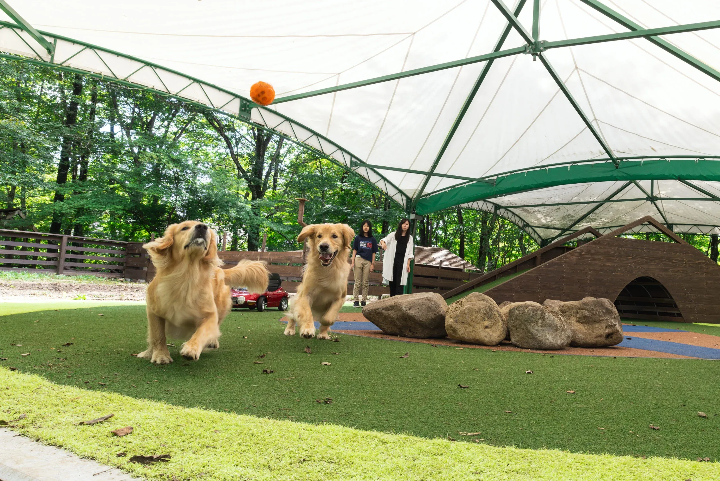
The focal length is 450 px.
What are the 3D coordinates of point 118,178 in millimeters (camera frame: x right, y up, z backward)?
(-9657, 2461, -18031)

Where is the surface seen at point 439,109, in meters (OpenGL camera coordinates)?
(1.63, 2.70, -9.28)

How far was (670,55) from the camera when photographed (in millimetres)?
6832

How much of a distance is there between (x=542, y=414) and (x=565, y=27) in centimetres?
645

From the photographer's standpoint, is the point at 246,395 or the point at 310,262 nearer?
the point at 246,395

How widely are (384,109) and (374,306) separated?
187 inches

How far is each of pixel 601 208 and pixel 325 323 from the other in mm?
15385

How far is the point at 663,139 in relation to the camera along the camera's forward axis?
9508mm

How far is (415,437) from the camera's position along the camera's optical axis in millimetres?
2098

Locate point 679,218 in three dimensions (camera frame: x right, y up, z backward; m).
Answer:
(12.49, 0.87, -17.61)

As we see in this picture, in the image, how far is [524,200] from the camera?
16.3 m

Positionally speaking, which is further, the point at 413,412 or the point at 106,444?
the point at 413,412

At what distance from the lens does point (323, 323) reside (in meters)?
5.48

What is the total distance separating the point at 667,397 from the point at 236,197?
18.6 m

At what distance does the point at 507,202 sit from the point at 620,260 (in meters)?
6.47

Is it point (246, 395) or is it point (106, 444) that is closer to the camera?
point (106, 444)

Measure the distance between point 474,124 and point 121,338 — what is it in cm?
808

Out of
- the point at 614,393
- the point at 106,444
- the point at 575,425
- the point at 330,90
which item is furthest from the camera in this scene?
the point at 330,90

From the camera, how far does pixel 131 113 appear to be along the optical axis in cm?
2144

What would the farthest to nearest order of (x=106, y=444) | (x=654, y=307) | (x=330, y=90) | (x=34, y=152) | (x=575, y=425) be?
(x=34, y=152) > (x=654, y=307) > (x=330, y=90) > (x=575, y=425) > (x=106, y=444)

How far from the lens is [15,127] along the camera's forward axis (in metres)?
15.5

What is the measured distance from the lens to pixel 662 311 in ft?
38.0

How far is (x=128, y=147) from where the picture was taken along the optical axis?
1938 centimetres
